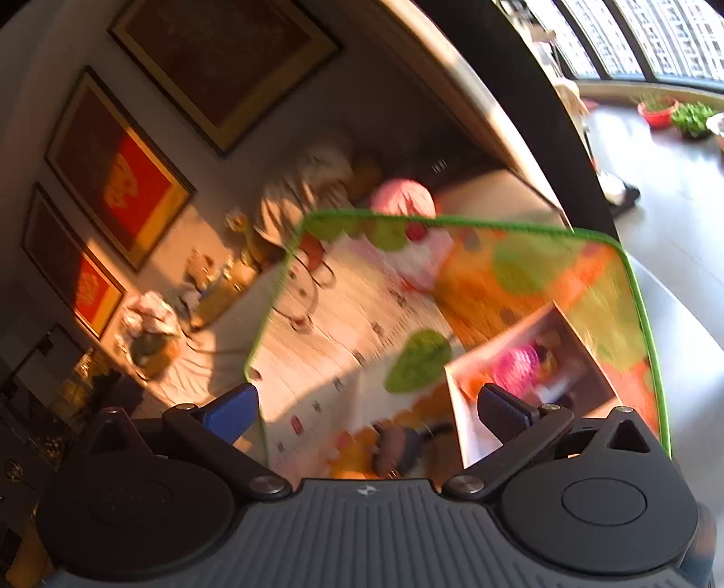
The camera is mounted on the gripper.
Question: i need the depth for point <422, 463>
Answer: About 46.7 cm.

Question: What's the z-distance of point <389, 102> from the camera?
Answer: About 108.9 cm.

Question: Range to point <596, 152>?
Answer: About 161.9 cm.

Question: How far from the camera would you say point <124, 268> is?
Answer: About 162.4 cm.

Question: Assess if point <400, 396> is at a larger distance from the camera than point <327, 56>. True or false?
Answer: False.

